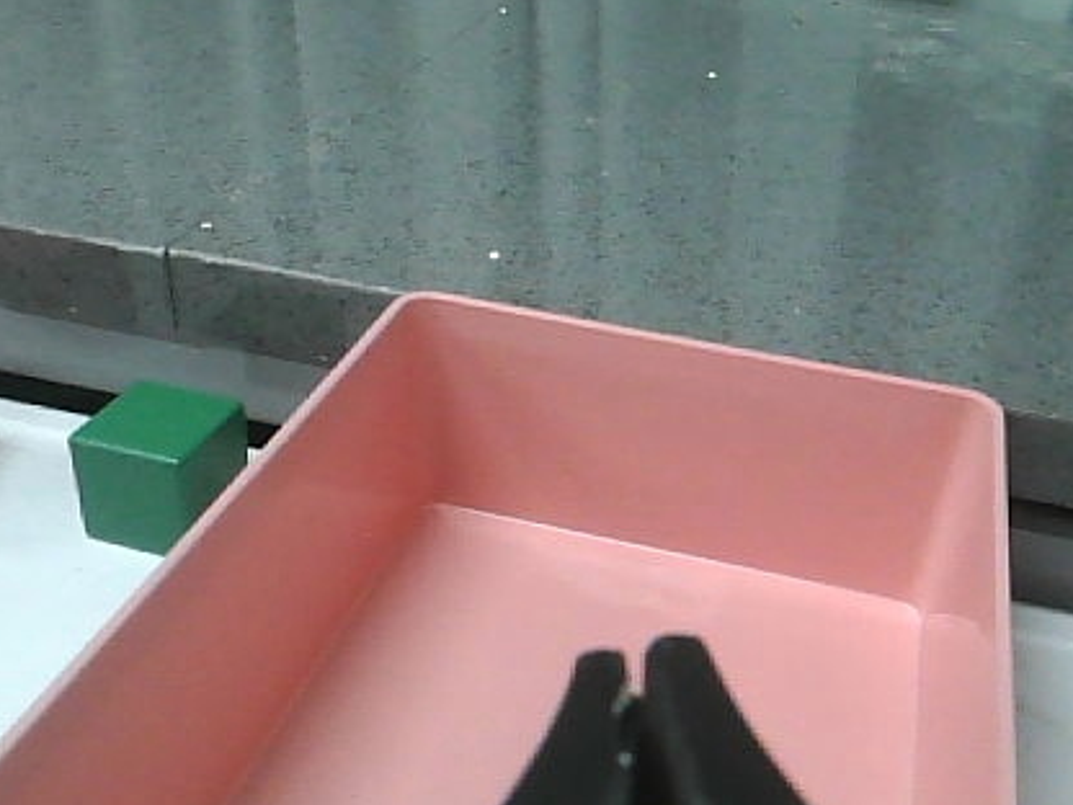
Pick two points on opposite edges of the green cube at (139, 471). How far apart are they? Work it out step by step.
True size: about 7.2 cm
Edge pixels: (86, 530), (209, 394)
Size in pixels = sqrt((209 - 86)^2 + (530 - 394)^2) = 183 px
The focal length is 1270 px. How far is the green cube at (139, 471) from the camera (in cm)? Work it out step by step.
Distance from the camera = focal length * true size / size in pixels = 1270 * 7.2 / 183 = 50.0 cm
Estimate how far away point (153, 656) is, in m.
0.354
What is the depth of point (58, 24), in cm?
78.5
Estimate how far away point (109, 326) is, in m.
0.562
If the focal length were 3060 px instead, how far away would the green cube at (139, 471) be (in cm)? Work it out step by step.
Distance from the camera = focal length * true size / size in pixels = 3060 * 7.2 / 183 = 120.4 cm
